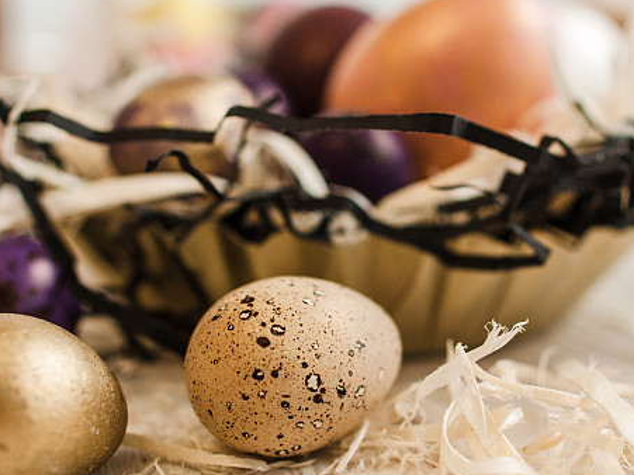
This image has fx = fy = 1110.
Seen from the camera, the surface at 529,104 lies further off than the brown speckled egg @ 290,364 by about 0.082 m.
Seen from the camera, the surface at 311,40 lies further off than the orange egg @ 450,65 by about 0.055 m.
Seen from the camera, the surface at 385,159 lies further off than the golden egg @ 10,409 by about 0.069 m.
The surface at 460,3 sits 0.251 m from the camera.
